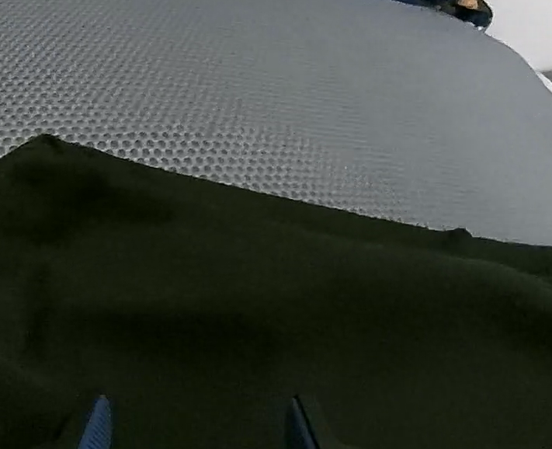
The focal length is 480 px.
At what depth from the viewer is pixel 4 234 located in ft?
0.498

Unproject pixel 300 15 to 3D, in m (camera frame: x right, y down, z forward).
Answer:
(0.025, -0.174, 0.375)

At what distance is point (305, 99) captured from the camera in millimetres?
298

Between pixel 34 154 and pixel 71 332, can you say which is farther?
pixel 34 154

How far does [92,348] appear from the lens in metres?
0.143

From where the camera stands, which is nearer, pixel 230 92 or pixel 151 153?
pixel 151 153

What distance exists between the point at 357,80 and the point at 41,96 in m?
0.227

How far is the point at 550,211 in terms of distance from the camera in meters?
0.391

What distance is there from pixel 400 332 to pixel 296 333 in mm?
50

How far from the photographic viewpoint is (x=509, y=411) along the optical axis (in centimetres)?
19.4

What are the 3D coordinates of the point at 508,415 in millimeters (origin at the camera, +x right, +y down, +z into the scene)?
(113, 84, 193)

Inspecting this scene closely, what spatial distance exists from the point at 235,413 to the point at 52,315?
7.0 centimetres

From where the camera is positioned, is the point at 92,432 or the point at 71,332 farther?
the point at 71,332

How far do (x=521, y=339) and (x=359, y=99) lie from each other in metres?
0.194

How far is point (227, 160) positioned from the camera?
234mm

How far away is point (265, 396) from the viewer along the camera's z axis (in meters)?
0.157

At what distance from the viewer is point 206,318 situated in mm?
163
